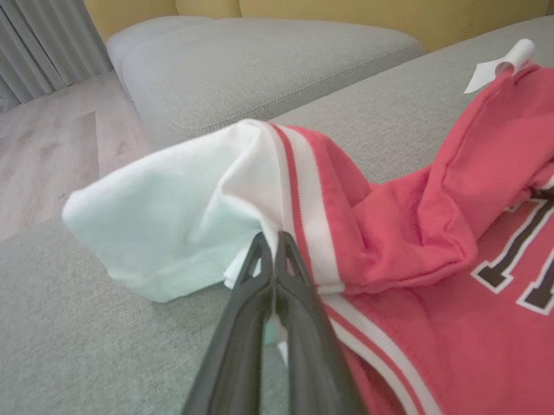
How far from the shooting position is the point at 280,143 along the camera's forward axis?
116mm

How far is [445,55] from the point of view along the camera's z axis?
0.352 metres

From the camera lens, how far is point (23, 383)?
0.133 meters

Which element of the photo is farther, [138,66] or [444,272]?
[138,66]

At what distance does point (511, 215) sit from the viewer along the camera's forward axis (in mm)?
137

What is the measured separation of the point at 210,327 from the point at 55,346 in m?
0.093

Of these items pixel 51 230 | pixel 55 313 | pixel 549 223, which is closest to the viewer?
pixel 549 223

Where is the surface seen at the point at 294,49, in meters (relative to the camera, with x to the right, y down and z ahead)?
(0.035, -0.312, 0.567)

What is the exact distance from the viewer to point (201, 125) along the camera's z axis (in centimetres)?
45.7

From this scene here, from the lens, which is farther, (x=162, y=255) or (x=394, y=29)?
(x=394, y=29)

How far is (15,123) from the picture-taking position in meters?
2.126

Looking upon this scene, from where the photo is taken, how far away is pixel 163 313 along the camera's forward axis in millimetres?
145

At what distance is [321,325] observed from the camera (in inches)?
2.63

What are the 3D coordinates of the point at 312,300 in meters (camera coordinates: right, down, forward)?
(0.010, 0.025, 0.075)

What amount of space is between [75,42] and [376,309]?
3596mm

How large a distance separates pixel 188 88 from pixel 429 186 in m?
0.519

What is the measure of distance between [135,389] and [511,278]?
17.2cm

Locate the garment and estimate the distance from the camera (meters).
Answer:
[481, 230], 0.126 meters
